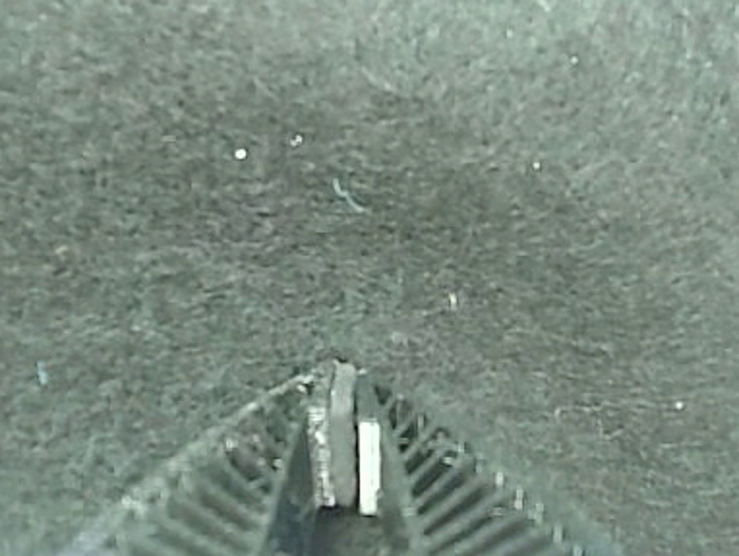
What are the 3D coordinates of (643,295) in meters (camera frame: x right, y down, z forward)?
(0.036, 0.002, 0.113)

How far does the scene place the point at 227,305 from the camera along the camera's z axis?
12.2 cm

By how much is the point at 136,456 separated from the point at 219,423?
0.01 m

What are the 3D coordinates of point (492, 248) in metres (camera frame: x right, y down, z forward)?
(0.016, -0.004, 0.115)

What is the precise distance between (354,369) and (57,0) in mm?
62

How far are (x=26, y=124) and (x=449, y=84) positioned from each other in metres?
0.06

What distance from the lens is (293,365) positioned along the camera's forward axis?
4.85 inches

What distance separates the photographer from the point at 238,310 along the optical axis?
0.399 ft

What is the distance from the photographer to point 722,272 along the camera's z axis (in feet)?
0.37

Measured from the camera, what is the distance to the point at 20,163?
0.387ft

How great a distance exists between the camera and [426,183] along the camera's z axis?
115mm

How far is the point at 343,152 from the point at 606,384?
49 millimetres

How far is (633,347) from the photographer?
0.382ft

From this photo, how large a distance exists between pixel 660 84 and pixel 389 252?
0.137 ft

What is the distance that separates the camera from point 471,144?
0.360 feet

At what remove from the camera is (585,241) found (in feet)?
0.36

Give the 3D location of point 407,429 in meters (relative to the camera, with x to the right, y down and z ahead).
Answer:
(0.005, 0.020, 0.119)

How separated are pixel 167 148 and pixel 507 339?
5.3 cm
